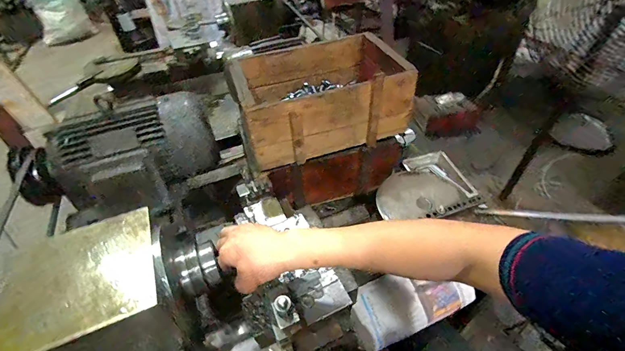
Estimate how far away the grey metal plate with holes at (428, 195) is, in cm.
64.4
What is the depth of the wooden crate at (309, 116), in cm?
72.0
